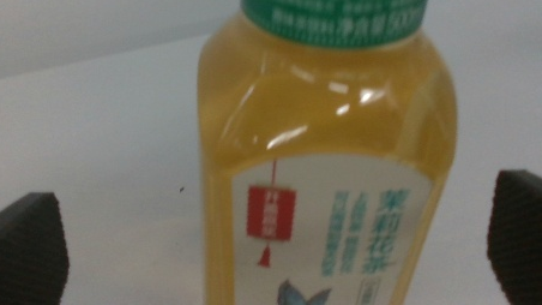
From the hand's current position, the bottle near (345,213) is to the right.
